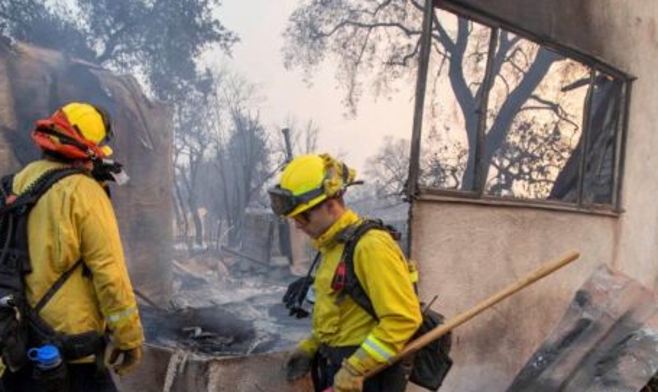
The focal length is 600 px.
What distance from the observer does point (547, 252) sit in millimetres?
4394

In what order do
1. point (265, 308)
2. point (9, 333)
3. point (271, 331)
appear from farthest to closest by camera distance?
1. point (265, 308)
2. point (271, 331)
3. point (9, 333)

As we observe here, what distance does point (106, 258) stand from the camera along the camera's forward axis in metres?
2.61

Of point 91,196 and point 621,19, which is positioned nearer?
point 91,196

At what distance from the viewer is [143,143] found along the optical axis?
22.4ft

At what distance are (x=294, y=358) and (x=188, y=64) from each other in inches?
571

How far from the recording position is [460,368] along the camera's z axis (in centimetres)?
388

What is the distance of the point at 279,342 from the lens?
14.0 feet

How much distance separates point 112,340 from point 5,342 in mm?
434

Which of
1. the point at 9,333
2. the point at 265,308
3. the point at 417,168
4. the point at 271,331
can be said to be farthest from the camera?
the point at 265,308

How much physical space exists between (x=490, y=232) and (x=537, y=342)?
115 centimetres

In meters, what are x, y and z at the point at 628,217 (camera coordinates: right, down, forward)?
(2.58, 0.20, 5.18)

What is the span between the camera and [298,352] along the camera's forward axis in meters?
3.08

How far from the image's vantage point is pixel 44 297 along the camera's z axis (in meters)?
2.57

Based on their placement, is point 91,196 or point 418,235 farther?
point 418,235

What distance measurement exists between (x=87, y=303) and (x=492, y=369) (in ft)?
9.05

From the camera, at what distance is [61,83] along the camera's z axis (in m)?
6.17

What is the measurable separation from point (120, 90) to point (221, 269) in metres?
7.22

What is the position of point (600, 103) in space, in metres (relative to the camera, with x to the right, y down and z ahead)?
(2.35, -0.79, 5.26)

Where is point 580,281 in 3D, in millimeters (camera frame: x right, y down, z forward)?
(2034, 697, 4817)

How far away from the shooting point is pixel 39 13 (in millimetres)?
14680

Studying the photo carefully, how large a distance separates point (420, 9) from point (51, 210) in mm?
15400

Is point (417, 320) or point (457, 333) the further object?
point (457, 333)
